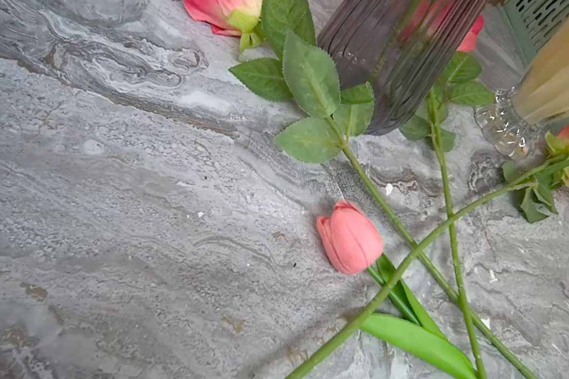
Prompt: The thin green stem at <358, 168> and the small pink tulip at <351, 238>: distance? Roughly is fine. Don't use digits.
Response: Seventy-two millimetres

Prompt: Jaw opening for the small pink tulip at <351, 238>? Roughly is fine. Don't use digits.
Response: Thirty-four millimetres

Prompt: Could you check which is nearer to the camera, the small pink tulip at <351, 238> or the thin green stem at <358, 168>?
Response: The small pink tulip

